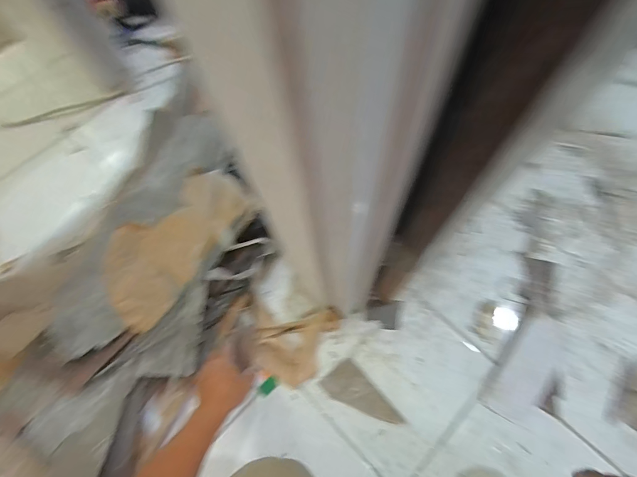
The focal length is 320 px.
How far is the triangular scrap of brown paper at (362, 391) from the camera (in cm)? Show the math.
Edge pixels: (342, 360), (401, 424)
Physical span ≈ 16.6 cm
Span in the image = sqrt((401 - 342)^2 + (424 - 360)^2) = 87 px
Distance from the camera = focal length * physical span / span in the image = 320 * 16.6 / 87 = 61.1 cm
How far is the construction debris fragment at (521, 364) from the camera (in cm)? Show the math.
Edge pixels: (555, 320), (499, 414)
Physical span ≈ 20.8 cm
Span in the image = sqrt((555 - 499)^2 + (414 - 320)^2) = 109 px
Distance from the camera = focal length * physical span / span in the image = 320 * 20.8 / 109 = 61.1 cm
